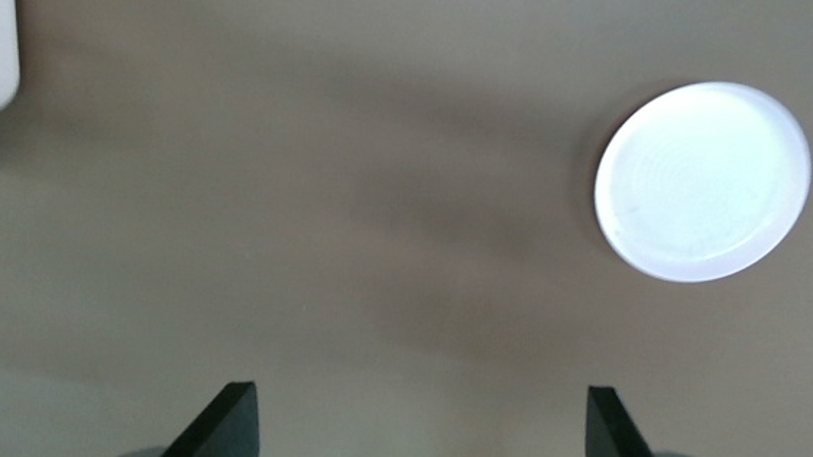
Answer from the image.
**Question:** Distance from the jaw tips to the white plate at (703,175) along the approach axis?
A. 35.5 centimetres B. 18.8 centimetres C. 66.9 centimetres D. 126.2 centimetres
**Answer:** A

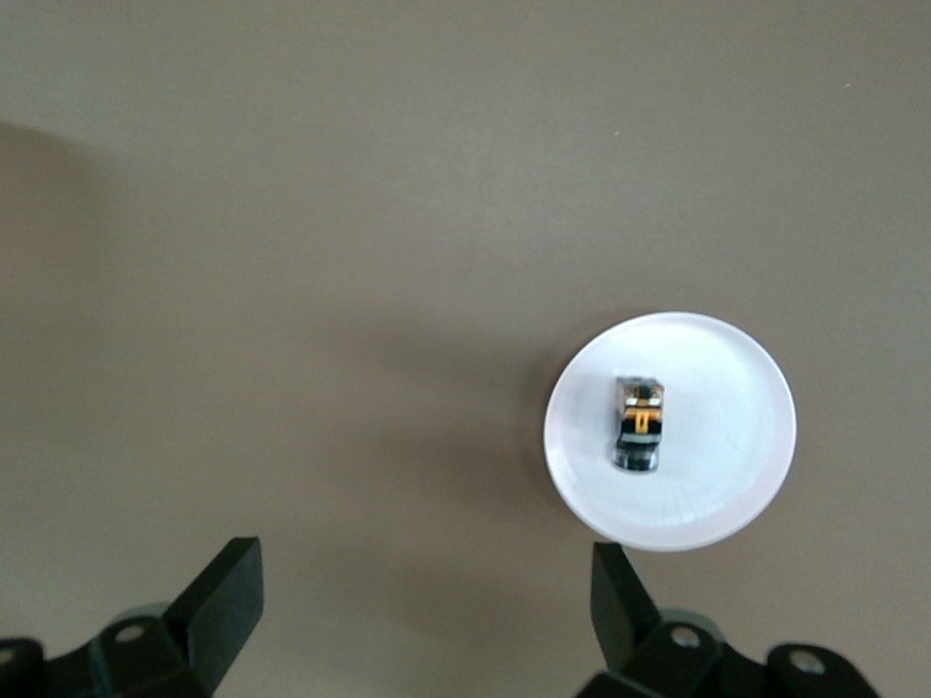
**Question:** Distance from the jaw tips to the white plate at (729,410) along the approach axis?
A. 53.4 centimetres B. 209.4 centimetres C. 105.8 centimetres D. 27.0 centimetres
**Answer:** D

